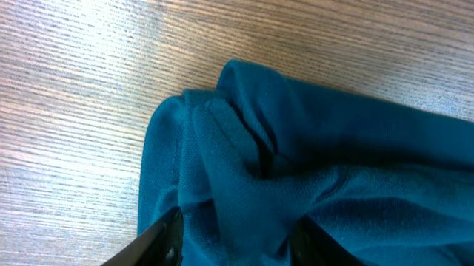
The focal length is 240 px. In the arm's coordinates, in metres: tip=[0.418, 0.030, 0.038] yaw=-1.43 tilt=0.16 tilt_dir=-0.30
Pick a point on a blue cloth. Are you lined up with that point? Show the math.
Blue cloth: at (274, 148)
Where the gripper would land: (234, 212)
Gap right in the image ~ 0.021 m
Gap up in the image ~ 0.016 m
Image right, in the arm's axes = (cos(yaw), sin(yaw)) = (cos(-1.43), sin(-1.43)) = (0.140, -0.990)
Image up, in the arm's axes = (-sin(yaw), cos(yaw)) = (0.990, 0.140)
Move = gap right * image right + gap up * image up = 0.021 * (0.140, -0.990) + 0.016 * (0.990, 0.140) = (0.019, -0.019) m
New position = tip + move = (0.418, 0.030) + (0.019, -0.019) = (0.437, 0.011) m
Distance to move = sqrt(0.019**2 + (-0.019)**2) = 0.027 m
Lined up (within 0.02 m)? 0.027 >= 0.02, so no
